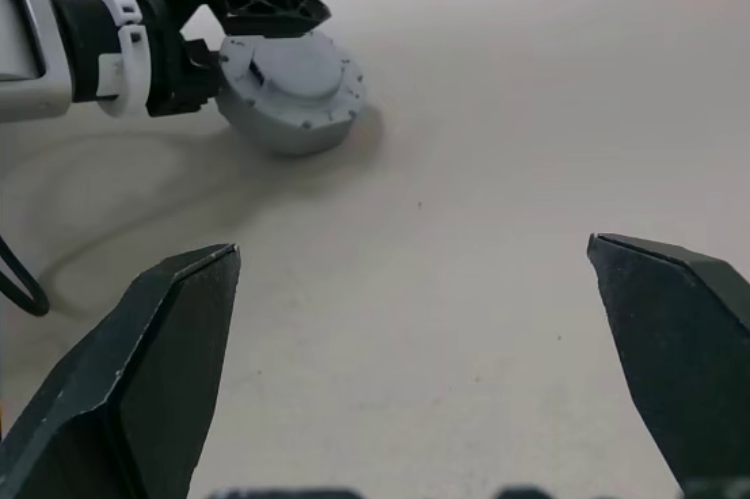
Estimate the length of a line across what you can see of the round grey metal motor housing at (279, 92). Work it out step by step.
Actual size ≈ 8.6 cm
Edge pixels: (220, 92), (365, 92)
Size in the image = 365 - 220 = 145 px
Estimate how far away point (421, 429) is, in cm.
18.8
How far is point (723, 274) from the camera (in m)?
0.074
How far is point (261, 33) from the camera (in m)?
0.269
